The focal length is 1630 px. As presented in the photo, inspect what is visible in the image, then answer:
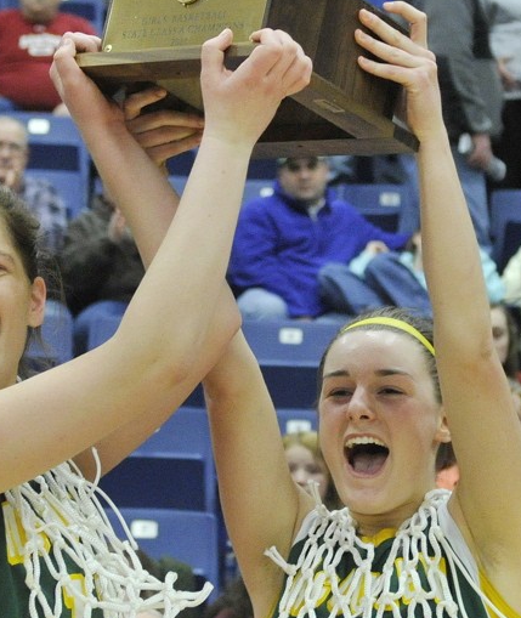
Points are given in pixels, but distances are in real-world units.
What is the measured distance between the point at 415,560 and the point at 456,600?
0.23 feet

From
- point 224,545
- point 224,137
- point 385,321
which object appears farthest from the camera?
point 224,545

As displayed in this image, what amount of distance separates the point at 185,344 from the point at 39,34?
6.18 m

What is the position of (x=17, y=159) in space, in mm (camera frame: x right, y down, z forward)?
(-965, -593, 6449)

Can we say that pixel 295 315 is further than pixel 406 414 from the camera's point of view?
Yes

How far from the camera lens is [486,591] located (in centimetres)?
209

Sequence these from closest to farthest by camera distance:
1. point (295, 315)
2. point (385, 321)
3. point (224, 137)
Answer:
point (224, 137), point (385, 321), point (295, 315)

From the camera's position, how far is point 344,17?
85.2 inches

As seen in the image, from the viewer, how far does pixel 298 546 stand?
225 centimetres

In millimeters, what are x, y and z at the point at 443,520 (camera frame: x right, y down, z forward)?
(239, 276, 2145)

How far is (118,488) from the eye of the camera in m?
5.29

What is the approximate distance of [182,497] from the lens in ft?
17.2

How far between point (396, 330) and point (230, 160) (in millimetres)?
462

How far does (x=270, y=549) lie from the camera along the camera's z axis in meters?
2.22

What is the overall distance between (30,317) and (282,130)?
50 cm

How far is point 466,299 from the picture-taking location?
206 centimetres

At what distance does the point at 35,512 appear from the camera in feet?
6.33

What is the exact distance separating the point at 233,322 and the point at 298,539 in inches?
13.0

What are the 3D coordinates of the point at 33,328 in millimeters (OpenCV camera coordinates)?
(-306, 26, 2189)

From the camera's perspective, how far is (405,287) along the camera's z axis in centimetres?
594

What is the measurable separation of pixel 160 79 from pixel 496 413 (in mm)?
612

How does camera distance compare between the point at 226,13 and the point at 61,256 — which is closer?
the point at 226,13

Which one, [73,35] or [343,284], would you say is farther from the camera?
[343,284]
